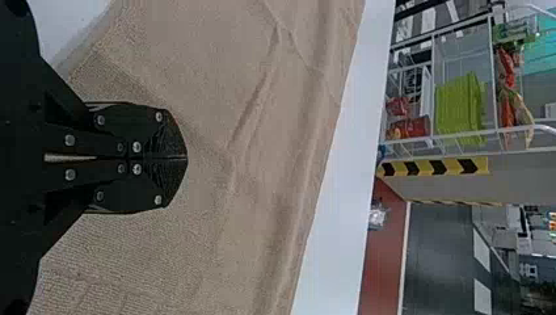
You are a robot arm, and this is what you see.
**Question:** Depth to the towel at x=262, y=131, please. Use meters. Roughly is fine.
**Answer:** 0.35

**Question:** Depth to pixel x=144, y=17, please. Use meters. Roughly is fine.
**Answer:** 0.25

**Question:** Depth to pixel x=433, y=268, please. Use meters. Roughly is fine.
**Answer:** 3.49

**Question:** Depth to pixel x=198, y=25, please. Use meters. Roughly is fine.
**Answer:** 0.29

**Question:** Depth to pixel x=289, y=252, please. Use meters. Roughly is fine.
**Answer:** 0.36

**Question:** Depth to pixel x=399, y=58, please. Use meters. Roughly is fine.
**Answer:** 2.69

